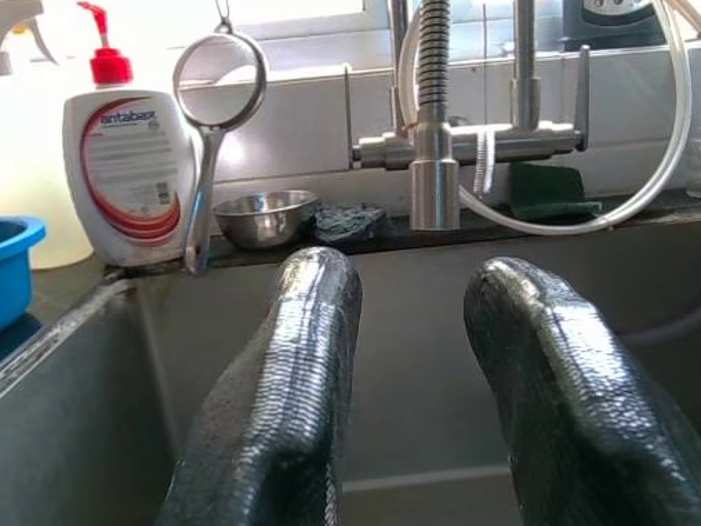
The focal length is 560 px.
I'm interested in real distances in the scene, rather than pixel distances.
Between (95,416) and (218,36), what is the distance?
300 mm

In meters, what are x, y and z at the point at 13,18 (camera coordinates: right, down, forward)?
(-0.253, -0.184, 0.423)

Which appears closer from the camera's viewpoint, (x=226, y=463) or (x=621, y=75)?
(x=226, y=463)

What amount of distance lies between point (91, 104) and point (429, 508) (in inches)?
16.66

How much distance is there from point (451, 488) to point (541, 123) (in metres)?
0.325

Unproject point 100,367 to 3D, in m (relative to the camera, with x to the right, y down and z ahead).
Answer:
(-0.166, 0.069, 0.378)

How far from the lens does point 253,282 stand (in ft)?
1.465

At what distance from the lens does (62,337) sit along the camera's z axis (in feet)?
1.123

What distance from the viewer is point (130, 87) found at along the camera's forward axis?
0.418 metres

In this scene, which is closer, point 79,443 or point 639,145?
point 79,443

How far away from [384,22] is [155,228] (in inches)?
11.56

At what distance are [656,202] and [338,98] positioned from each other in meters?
0.287

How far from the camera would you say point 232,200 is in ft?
1.549

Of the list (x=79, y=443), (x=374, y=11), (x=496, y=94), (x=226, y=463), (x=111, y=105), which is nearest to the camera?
(x=226, y=463)

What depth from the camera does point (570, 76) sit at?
0.453 m

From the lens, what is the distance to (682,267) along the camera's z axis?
0.448m

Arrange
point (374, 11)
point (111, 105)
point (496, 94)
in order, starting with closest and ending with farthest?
point (111, 105), point (496, 94), point (374, 11)

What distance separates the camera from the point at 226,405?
0.209 ft

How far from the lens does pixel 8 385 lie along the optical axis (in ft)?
0.948

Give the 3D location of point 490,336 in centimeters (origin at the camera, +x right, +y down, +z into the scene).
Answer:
(2.3, 1.2, 9.2)

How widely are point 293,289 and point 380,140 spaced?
14.52 inches

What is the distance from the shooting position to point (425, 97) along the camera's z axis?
0.854 ft
